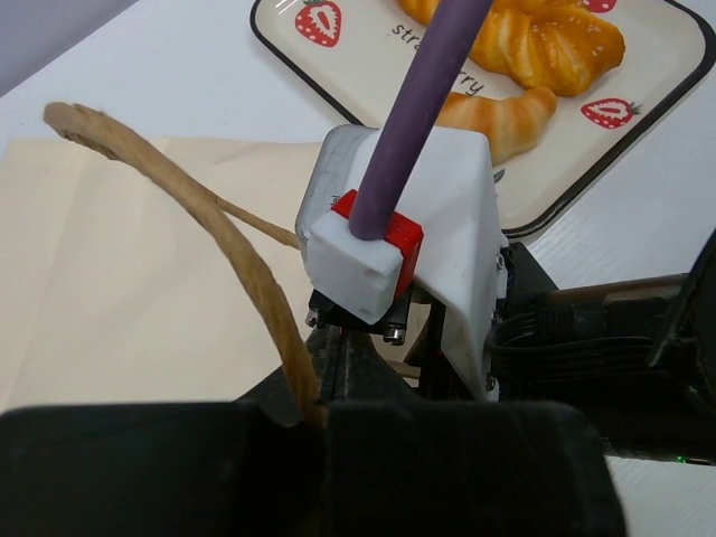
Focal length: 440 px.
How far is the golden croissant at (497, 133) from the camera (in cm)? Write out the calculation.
True size ~ 4.7 cm
Opposite edges: (495, 101), (499, 164)
Size in pixels = sqrt((499 - 495)**2 + (164 - 101)**2) = 63 px
Depth = focal length * true size / size in pixels = 440 * 4.7 / 63 = 32.8 cm
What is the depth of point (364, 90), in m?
0.398
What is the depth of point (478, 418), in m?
0.034
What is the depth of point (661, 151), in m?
0.341
